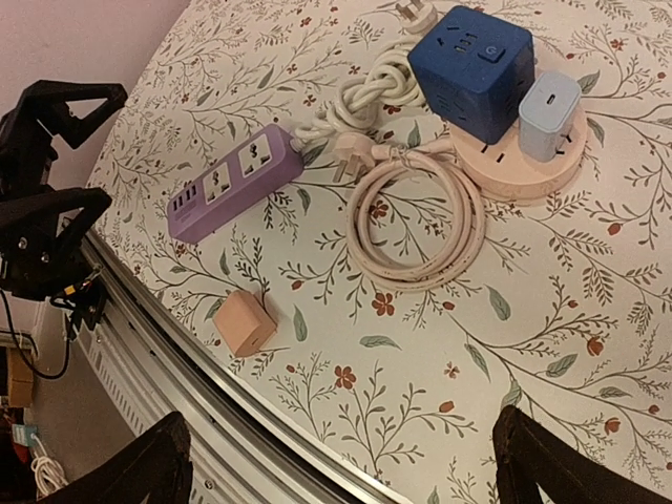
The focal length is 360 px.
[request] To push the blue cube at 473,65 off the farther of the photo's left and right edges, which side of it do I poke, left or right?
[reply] right
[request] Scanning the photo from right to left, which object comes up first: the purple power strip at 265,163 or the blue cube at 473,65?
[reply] the blue cube
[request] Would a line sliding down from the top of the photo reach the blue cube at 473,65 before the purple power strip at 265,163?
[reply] yes
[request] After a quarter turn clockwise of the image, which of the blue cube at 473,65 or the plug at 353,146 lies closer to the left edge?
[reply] the plug
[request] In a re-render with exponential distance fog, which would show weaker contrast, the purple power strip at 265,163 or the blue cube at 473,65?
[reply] the purple power strip
